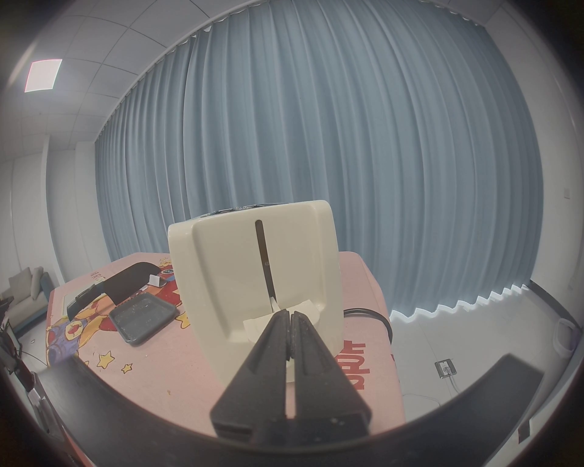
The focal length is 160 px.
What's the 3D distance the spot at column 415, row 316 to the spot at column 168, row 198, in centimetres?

227.5 cm.

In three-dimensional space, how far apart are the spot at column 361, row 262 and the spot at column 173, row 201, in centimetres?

146.6 cm.

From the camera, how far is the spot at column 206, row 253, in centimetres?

8.5 cm.

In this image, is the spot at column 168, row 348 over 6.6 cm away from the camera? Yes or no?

Yes.

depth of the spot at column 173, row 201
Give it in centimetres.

114.9 cm.

